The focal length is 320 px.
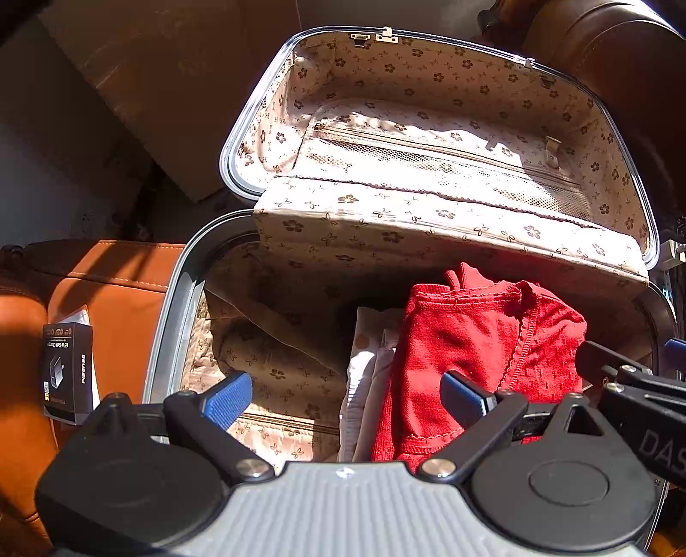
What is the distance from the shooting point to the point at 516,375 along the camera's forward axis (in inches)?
8.04

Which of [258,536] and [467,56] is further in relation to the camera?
[467,56]

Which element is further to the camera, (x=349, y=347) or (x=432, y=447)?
(x=349, y=347)

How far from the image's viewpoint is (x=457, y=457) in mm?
63

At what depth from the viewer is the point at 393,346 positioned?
10.31 inches

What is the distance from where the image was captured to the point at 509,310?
0.22 metres

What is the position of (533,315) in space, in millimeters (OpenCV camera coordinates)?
(143, 14, 214)

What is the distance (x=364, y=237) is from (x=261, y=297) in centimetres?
13.0

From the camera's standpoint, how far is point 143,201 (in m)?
0.99

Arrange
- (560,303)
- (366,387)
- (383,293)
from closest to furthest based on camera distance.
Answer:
(560,303) → (366,387) → (383,293)

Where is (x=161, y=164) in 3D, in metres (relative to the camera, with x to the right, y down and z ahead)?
(-0.556, -0.399, 0.779)

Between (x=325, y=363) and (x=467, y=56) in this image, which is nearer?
(x=325, y=363)

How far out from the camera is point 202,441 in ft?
0.22

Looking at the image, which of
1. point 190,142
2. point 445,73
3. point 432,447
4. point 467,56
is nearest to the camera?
point 432,447

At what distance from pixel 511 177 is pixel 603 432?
14.98 inches

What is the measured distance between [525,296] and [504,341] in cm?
3.9

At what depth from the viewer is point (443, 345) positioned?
0.682 feet

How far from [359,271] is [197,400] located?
0.22m

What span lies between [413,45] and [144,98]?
0.64 m

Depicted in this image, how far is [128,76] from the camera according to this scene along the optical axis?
468mm

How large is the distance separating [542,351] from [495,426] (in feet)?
0.56

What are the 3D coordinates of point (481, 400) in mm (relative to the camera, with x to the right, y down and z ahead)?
(48, 36, 101)

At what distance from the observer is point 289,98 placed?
384 mm
